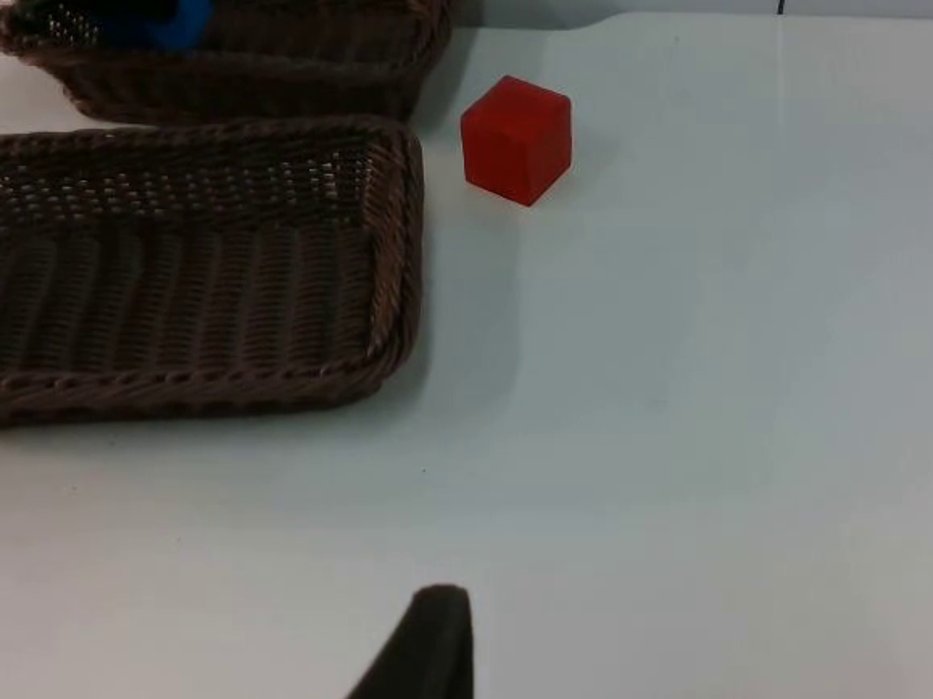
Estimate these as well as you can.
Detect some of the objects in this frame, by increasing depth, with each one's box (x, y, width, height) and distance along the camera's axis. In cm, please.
1. brown wicker basket: [0, 118, 422, 306]; 55.0 cm
2. red cube: [461, 76, 111, 130]; 55.8 cm

